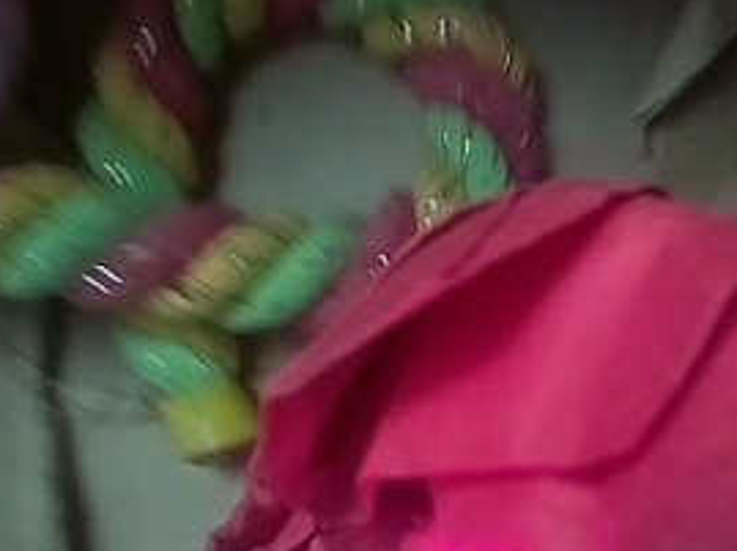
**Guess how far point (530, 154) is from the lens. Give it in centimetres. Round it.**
It's roughly 14 cm from the lens.

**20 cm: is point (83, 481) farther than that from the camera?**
nope

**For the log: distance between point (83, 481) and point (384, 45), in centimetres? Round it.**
It's about 9 cm.

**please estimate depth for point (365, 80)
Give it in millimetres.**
I'd estimate 154 mm.

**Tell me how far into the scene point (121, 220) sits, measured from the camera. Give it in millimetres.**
It's roughly 125 mm from the lens.

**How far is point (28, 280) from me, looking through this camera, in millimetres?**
124 mm or so.

